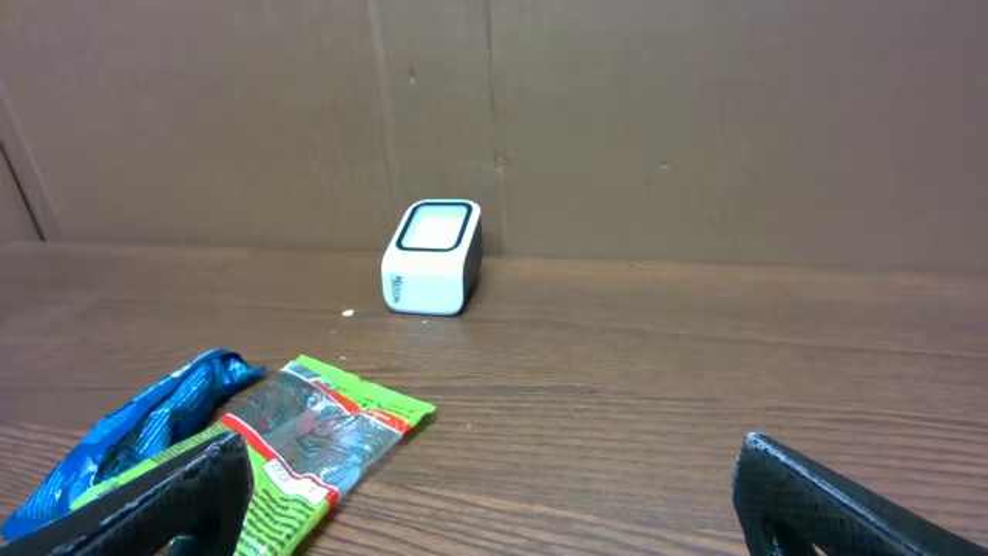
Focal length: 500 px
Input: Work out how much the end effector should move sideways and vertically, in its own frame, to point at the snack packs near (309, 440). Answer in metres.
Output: Shift 0.126 metres to the left and 0.176 metres down.
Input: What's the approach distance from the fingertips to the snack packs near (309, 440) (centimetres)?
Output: 19.4 centimetres from the fingertips.
